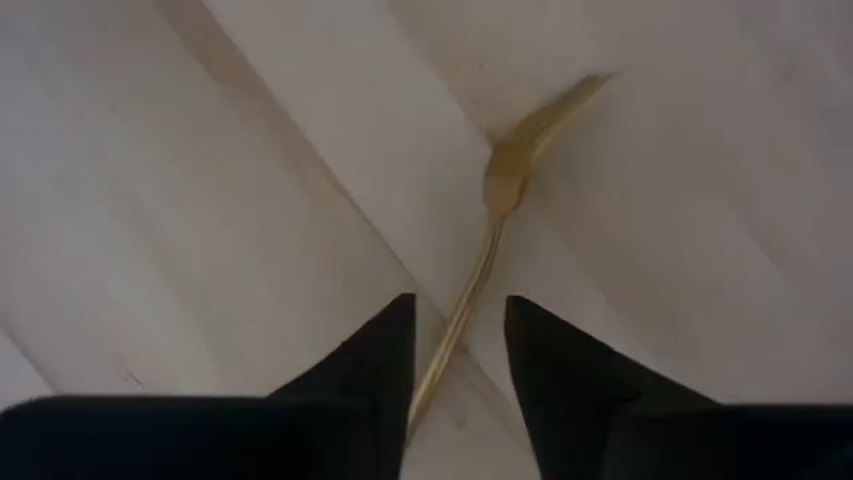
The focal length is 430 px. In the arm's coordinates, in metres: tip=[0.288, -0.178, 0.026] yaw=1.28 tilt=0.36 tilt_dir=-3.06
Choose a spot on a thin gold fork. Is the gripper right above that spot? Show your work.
Thin gold fork: at (500, 200)
Where the gripper would land: (474, 298)
Error right in the image ≈ 0.009 m
Error up in the image ≈ 0.032 m
Image right, in the arm's axes = (cos(yaw), sin(yaw)) = (cos(1.28), sin(1.28)) = (0.287, 0.958)
Image up, in the arm's axes = (-sin(yaw), cos(yaw)) = (-0.958, 0.287)
Move = error right * image right + error up * image up = 0.009 * (0.287, 0.958) + 0.032 * (-0.958, 0.287) = (-0.028, 0.018) m
New position = tip + move = (0.288, -0.178) + (-0.028, 0.018) = (0.260, -0.160) m
Distance to move = sqrt((-0.028)^2 + 0.018^2) = 0.033 m
Lined up (within 0.02 m)? 0.033 >= 0.02, so no
